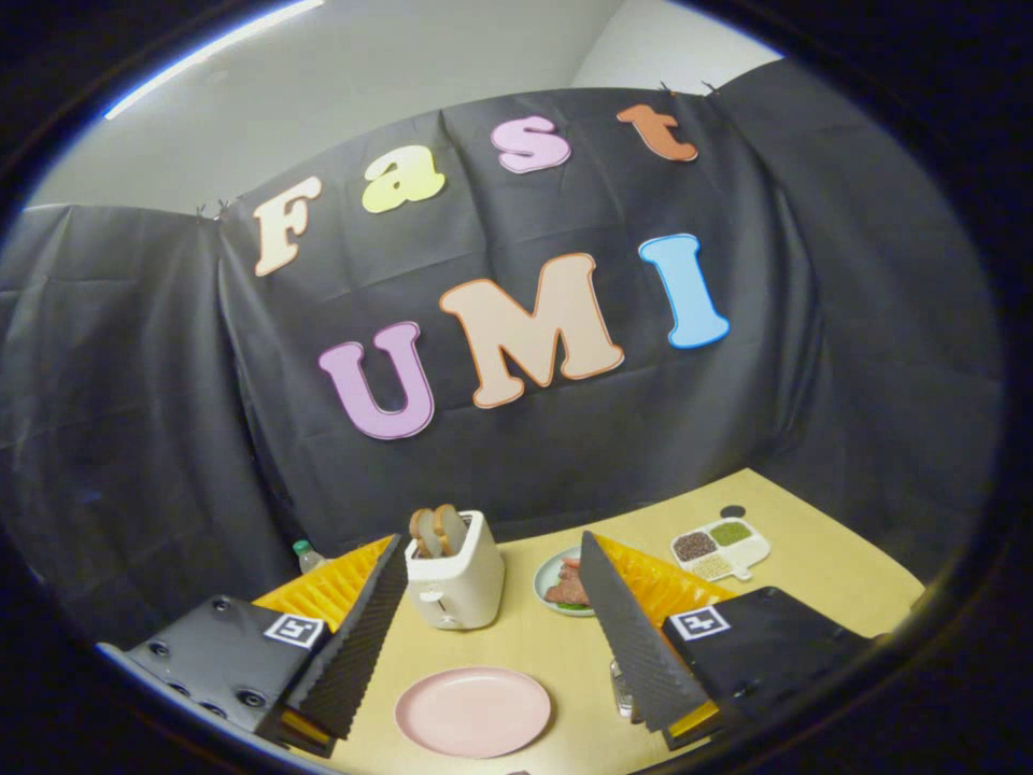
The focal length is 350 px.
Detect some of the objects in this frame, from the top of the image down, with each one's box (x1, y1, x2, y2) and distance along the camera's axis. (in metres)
colorful letter decoration: [363, 145, 445, 213]; 0.713 m
colorful letter decoration: [253, 177, 322, 276]; 0.767 m
colorful letter decoration: [638, 234, 730, 349]; 0.707 m
colorful letter decoration: [440, 253, 624, 409]; 0.767 m
colorful letter decoration: [319, 322, 434, 440]; 0.821 m
white toaster: [406, 510, 505, 630]; 0.450 m
white divided tray: [670, 518, 770, 581]; 0.436 m
bowl of meat: [534, 546, 594, 617]; 0.544 m

